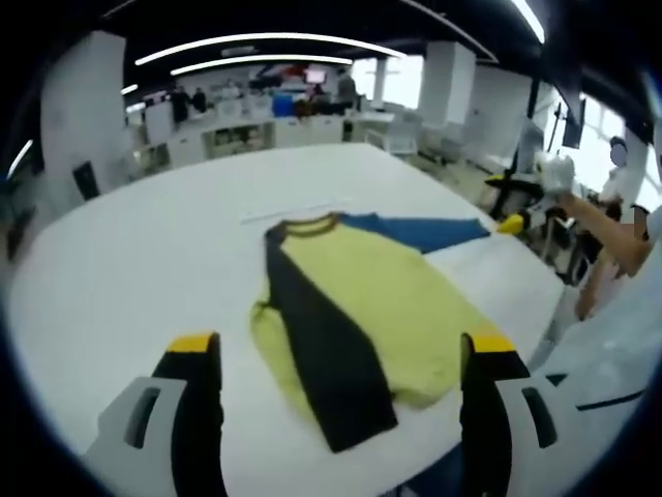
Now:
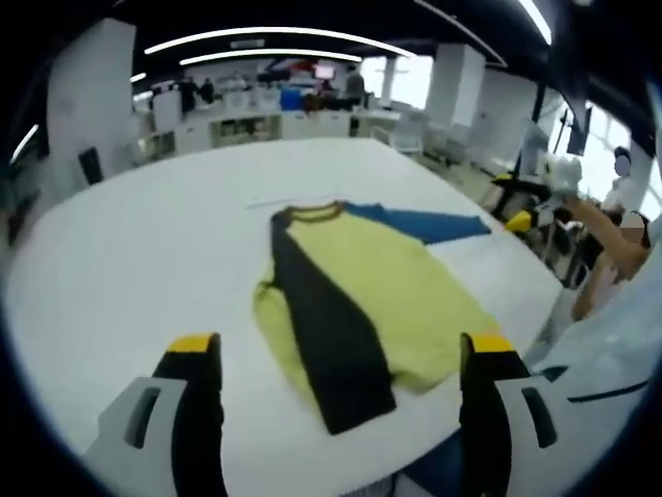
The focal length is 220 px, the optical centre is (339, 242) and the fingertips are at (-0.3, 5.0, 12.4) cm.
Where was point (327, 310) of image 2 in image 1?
[324, 328]
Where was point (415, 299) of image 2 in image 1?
[413, 312]
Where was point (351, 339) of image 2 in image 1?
[348, 357]
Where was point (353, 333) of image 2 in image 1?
[350, 352]
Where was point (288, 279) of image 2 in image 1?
[283, 297]
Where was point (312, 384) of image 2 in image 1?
[312, 404]
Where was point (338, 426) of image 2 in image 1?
[340, 444]
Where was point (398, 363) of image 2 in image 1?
[398, 382]
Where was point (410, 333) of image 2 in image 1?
[409, 347]
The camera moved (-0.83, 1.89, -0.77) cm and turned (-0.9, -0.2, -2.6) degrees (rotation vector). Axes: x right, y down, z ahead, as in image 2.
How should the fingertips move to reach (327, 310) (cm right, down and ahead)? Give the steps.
Same point in image 1: (324, 328)
Lens distortion: too large to triangulate
Depth ≈ 29.3 cm
Right of the camera ≈ -1.6 cm
Down from the camera ≈ 9.3 cm
From the fingertips = (right, down, depth) - fingertips = (-1.6, 9.3, 29.3) - (-0.3, 5.0, 12.4) = (-1.3, 4.3, 16.9) cm
Between the fingers? no
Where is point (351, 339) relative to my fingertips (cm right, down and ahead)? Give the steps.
Same point in image 1: (348, 357)
Lens distortion: too large to triangulate
Depth ≈ 25.5 cm
Right of the camera ≈ 1.5 cm
Down from the camera ≈ 12.0 cm
From the fingertips = (right, down, depth) - fingertips = (1.5, 12.0, 25.5) - (-0.3, 5.0, 12.4) = (1.8, 7.0, 13.1) cm
Between the fingers? no
